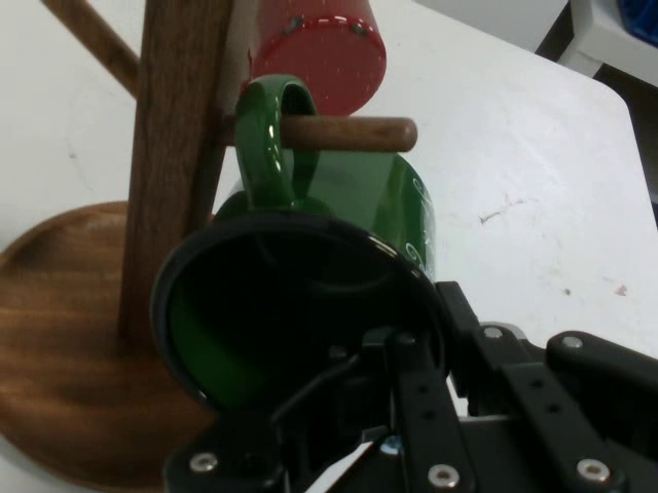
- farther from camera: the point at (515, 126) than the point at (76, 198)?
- Yes
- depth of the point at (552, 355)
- ~0.145 m
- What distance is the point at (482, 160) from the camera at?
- ~0.491 m
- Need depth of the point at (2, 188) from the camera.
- ~0.326 m
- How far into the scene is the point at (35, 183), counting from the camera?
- ~0.336 m
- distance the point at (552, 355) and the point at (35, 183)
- ~0.289 m
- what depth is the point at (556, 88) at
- ~0.616 m
